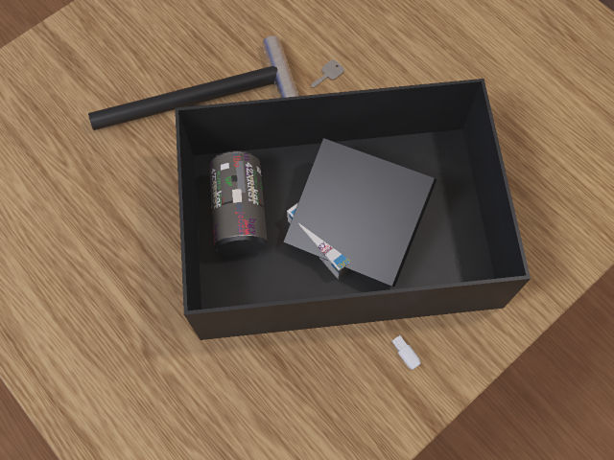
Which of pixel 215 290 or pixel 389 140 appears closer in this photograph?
pixel 215 290

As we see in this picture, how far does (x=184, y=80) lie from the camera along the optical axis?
1024 mm

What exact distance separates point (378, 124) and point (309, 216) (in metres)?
0.163

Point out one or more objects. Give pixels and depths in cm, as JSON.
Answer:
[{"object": "hammer", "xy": [206, 90], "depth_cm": 98.9}, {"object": "key", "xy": [329, 72], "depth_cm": 102.2}, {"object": "box", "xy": [361, 210], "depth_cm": 87.9}, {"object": "can", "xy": [237, 204], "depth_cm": 87.6}]

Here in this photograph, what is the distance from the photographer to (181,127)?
881mm

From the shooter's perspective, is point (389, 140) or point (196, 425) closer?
point (196, 425)

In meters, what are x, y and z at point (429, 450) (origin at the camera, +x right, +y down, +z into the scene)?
(0.268, 0.485, 1.571)

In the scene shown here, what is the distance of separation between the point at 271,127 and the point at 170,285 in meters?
0.241

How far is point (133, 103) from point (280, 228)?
0.883ft

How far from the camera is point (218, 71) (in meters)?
1.029

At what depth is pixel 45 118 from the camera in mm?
1003

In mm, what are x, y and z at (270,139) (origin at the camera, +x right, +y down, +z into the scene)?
(-49, -121, 956)

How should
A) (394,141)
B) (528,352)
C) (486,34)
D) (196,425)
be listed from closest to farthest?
(196,425)
(394,141)
(486,34)
(528,352)

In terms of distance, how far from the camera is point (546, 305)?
0.896 metres

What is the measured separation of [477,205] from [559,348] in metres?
0.851

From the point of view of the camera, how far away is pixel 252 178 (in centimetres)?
89.9

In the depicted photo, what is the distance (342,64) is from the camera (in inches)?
40.61

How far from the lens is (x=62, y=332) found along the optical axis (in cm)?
88.9
